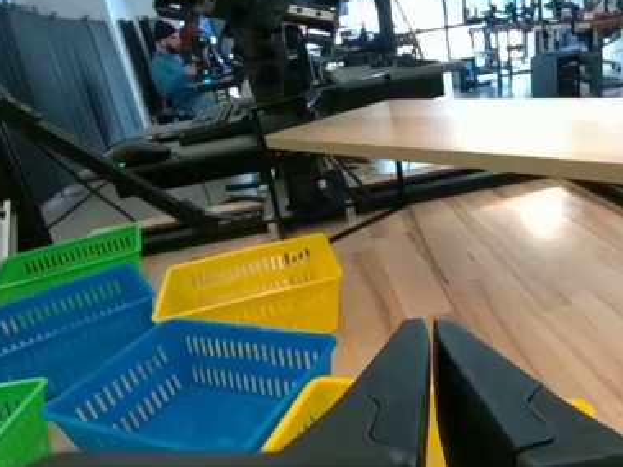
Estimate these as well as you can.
- From which side should air be blown at the blue basket located at column 194, row 392 to move it away from the photo's middle, right or left?
- right
- If you cut the photo in half but wanted to keep the part of the blue basket located at column 194, row 392, which half would you throw away, left or right?
- right
